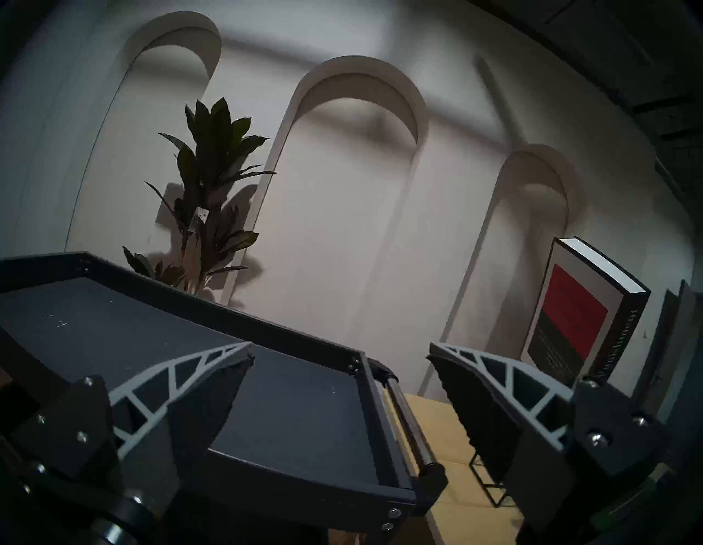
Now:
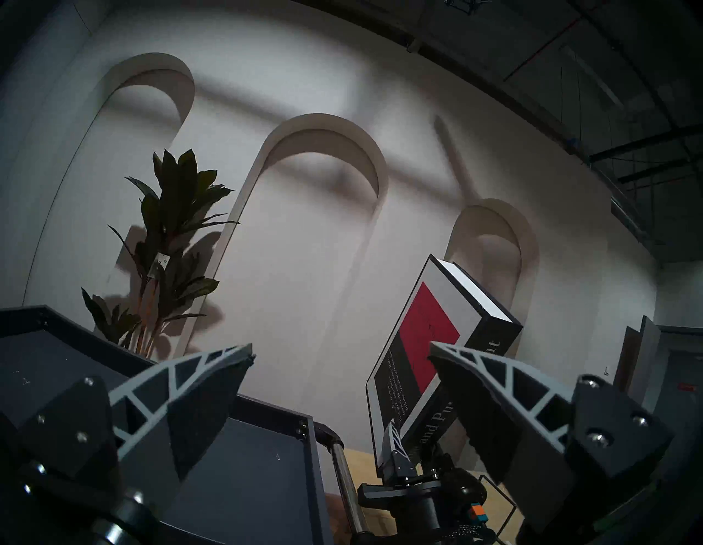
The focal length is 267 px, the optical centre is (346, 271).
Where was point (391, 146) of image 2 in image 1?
[431, 88]
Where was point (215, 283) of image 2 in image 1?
[255, 235]
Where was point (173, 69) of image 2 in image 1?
[197, 27]
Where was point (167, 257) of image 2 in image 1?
[206, 211]
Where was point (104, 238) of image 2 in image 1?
[142, 196]
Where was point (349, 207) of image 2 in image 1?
[387, 154]
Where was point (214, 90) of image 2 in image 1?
[241, 40]
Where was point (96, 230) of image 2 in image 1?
[133, 191]
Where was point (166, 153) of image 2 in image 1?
[198, 104]
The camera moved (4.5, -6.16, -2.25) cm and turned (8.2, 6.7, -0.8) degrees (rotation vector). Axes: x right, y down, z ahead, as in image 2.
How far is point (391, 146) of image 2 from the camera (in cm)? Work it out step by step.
Same point in image 1: (431, 88)
Lens distortion: too large to triangulate
Depth: about 166.3 cm
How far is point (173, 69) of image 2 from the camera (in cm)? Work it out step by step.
Same point in image 1: (197, 27)
Lens distortion: too large to triangulate
Depth: about 156.1 cm
